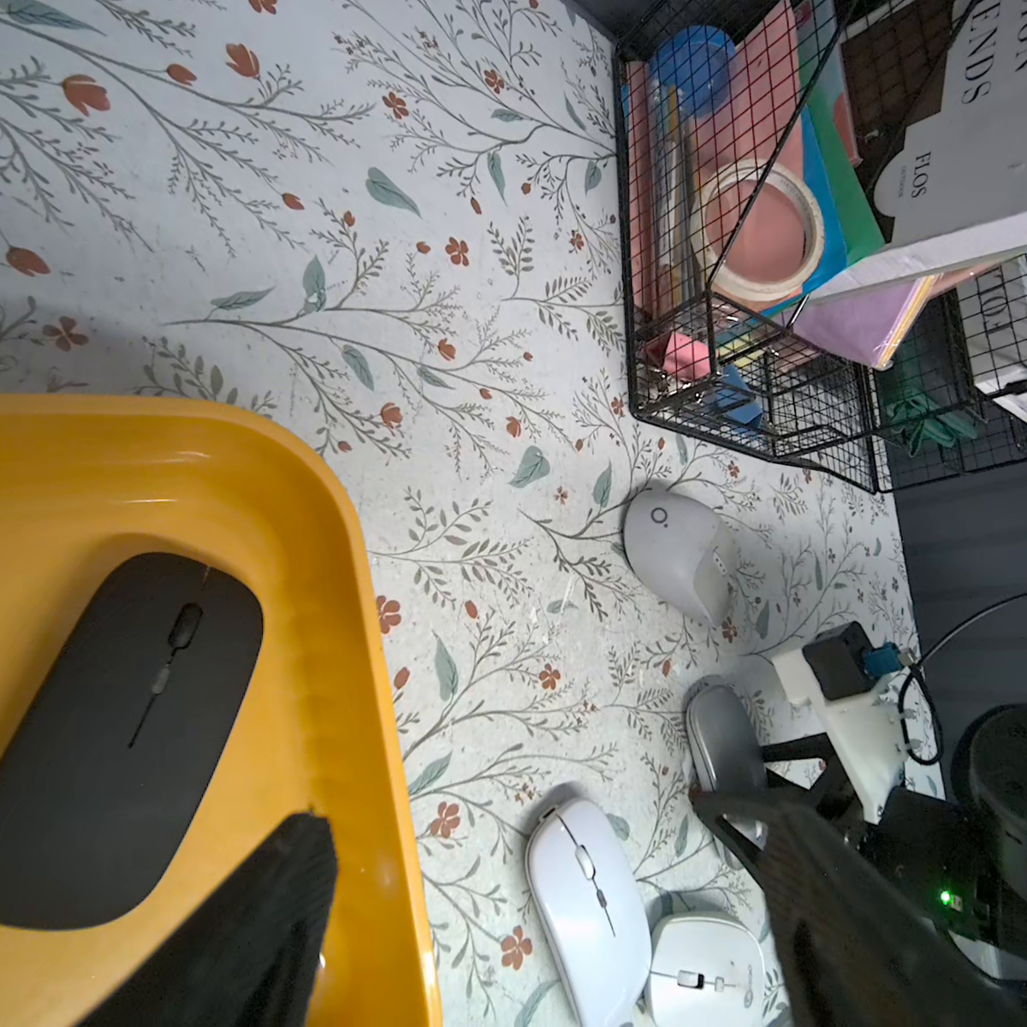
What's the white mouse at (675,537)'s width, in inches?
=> 3.2 in.
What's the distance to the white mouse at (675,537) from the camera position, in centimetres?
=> 37.1 cm.
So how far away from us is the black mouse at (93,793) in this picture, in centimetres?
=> 17.4 cm.
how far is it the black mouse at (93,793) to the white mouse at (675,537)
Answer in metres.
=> 0.304 m.
